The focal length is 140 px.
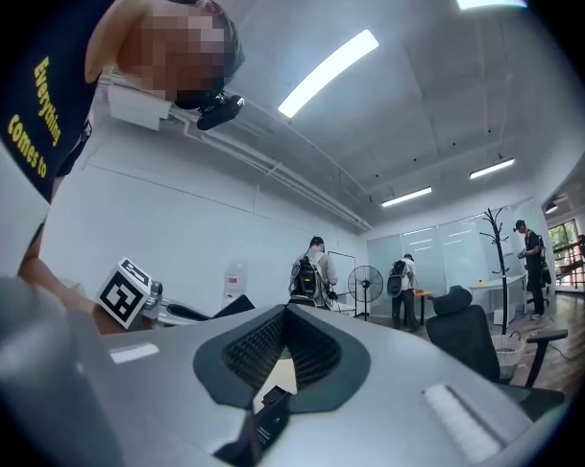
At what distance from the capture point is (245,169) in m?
2.383

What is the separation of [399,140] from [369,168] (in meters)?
0.994

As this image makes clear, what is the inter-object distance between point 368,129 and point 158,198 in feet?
11.909

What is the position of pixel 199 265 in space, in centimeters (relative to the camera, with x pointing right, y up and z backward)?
(-117.8, -40.2, -162.4)

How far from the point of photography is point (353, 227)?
14.826ft

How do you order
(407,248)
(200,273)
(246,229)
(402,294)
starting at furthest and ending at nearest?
(407,248) → (402,294) → (246,229) → (200,273)

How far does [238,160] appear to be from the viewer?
91.52 inches

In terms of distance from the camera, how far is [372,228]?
4279 millimetres

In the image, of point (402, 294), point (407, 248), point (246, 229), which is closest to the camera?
point (246, 229)

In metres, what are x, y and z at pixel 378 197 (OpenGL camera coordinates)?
(2.658, 1.121, -4.028)

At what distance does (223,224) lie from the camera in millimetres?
1947

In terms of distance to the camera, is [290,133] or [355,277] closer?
[290,133]

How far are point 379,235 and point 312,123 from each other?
372.3 cm

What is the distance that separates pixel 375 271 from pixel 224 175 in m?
3.395

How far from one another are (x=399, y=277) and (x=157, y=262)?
13.124 ft

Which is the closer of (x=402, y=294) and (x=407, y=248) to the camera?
(x=402, y=294)

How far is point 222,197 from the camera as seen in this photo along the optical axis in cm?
201.6

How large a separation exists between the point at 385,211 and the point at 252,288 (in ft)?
14.763

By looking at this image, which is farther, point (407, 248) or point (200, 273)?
point (407, 248)

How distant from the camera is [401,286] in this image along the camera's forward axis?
2.455 metres

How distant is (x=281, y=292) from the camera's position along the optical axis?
2301mm

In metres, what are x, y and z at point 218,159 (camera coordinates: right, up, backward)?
(-1.211, 1.221, -2.078)

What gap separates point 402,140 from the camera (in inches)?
91.18
